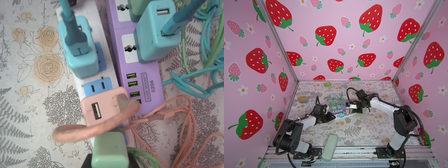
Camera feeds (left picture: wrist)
**Question:** I need to know whether the pink charger at (x=100, y=107) is less than 4 inches from the hand's fingertips. True or false?
**Answer:** True

**Question:** Wrist camera view: which way, up or down, to aim the gripper at the green plug at (x=109, y=151)?
**Answer:** Up

